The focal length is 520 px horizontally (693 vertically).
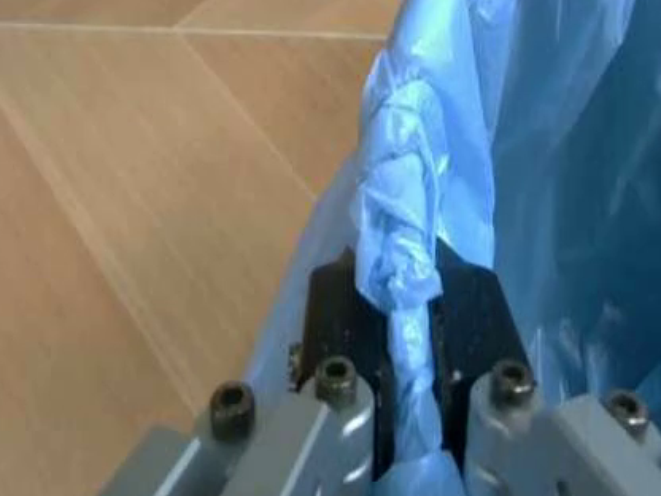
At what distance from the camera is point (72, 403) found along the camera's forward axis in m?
0.31

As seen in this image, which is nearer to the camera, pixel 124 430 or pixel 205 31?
pixel 124 430

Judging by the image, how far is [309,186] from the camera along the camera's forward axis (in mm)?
364

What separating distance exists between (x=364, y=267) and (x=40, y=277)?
12.20 inches

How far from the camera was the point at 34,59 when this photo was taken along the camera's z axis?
0.41 metres

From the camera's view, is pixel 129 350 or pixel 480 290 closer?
pixel 480 290

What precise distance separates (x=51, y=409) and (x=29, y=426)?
1.4 centimetres

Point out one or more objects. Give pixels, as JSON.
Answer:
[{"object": "crinkled bag", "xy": [642, 112]}]

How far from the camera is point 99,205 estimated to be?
364 mm

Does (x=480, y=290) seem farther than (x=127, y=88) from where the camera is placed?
No

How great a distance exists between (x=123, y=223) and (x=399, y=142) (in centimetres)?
29.0

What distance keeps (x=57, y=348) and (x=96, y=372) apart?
2.9 centimetres

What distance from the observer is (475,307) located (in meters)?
0.11

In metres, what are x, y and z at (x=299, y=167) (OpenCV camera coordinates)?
(-0.022, -0.043, 0.372)

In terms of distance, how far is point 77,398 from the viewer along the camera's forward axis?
1.035ft

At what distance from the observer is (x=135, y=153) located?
380mm

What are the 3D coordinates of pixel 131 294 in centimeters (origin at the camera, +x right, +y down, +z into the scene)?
(-12.9, 2.3, 33.9)

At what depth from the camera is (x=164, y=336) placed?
0.33 metres
